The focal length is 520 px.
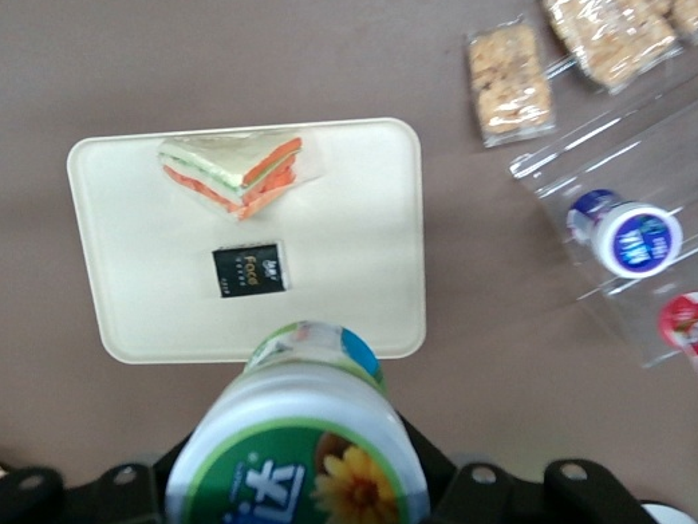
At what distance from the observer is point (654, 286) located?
0.55 metres

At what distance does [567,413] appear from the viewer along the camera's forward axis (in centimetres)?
60.9

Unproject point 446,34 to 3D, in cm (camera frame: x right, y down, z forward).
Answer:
(9.6, -22.3, 49.5)

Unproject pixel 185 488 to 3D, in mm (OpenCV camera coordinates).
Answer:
(-32, 44, 103)

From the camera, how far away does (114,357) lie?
629mm

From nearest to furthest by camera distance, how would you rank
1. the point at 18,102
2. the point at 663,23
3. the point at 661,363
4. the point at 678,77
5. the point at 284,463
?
the point at 284,463 → the point at 663,23 → the point at 678,77 → the point at 18,102 → the point at 661,363

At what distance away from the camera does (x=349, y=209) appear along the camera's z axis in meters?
0.55

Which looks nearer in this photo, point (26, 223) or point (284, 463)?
point (284, 463)

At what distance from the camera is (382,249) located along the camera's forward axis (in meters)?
0.56

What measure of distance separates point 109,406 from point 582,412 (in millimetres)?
575

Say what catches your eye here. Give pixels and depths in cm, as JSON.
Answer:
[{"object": "green gum", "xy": [298, 469], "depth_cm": 10.3}]

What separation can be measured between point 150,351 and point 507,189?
0.45m

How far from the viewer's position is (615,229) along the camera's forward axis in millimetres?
371

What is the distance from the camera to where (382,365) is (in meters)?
0.60

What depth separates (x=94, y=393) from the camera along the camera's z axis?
2.126 feet

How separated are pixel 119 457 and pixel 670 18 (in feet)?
2.56

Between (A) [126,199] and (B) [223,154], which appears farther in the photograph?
(A) [126,199]

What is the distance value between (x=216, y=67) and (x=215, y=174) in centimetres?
13.5
